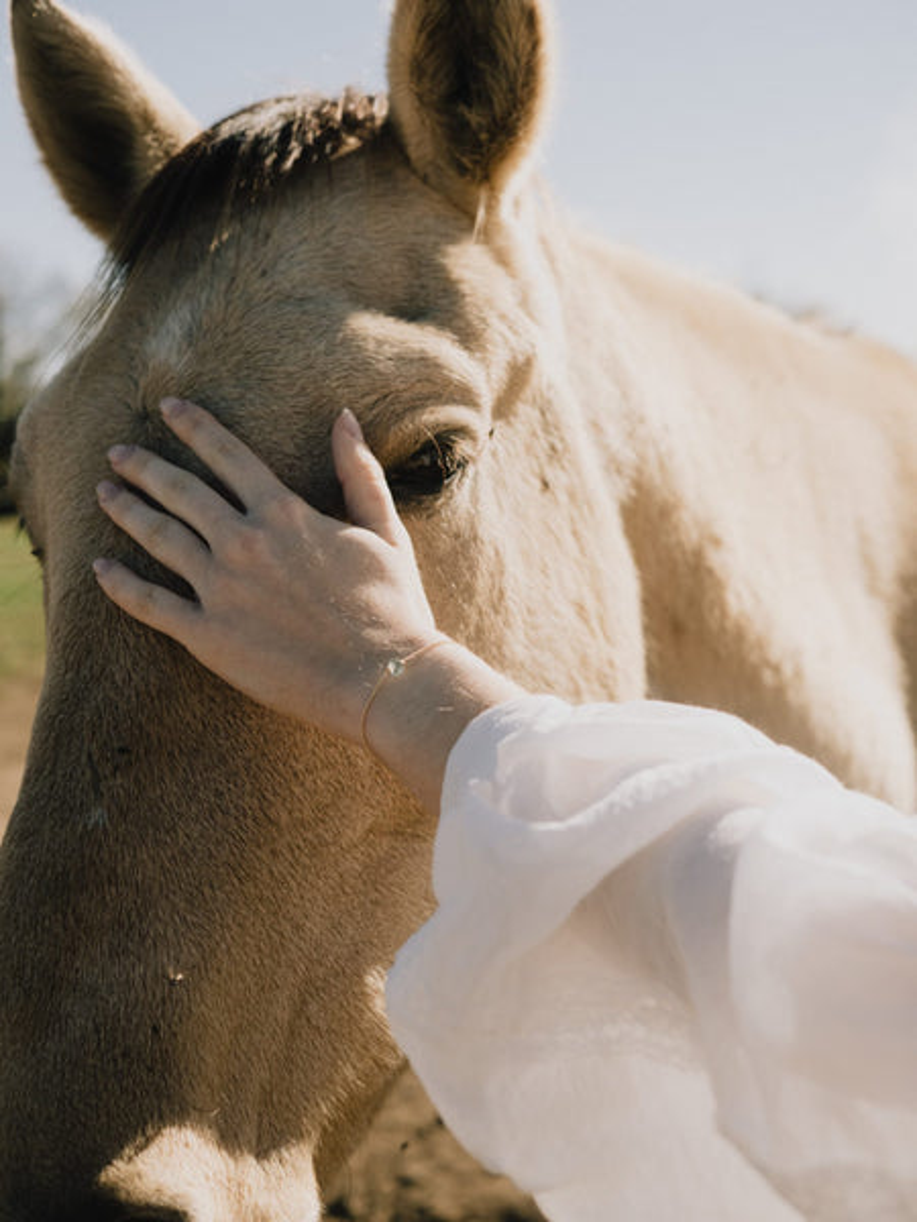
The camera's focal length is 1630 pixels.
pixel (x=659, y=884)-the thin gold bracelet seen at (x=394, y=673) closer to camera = pixel (x=659, y=884)
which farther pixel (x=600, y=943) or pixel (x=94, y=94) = pixel (x=94, y=94)
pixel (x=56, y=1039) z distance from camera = 745 mm
